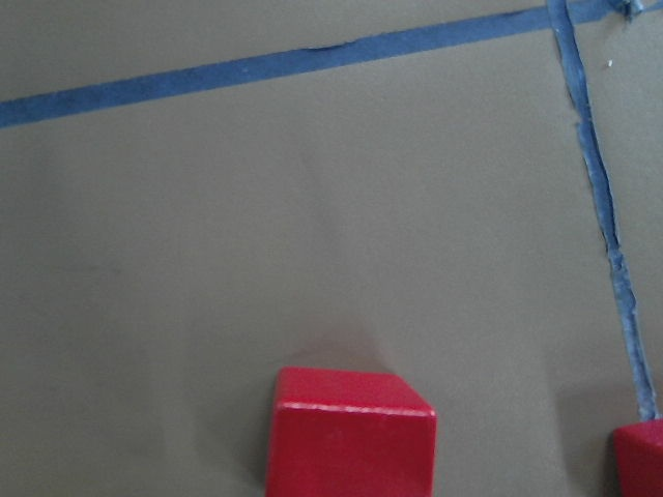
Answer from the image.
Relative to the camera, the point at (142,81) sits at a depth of 18.9 centimeters.
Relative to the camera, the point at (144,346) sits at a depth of 18.6 centimeters.
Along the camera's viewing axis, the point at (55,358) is 18.3 centimeters out.
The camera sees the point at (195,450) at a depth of 18.6 centimeters.
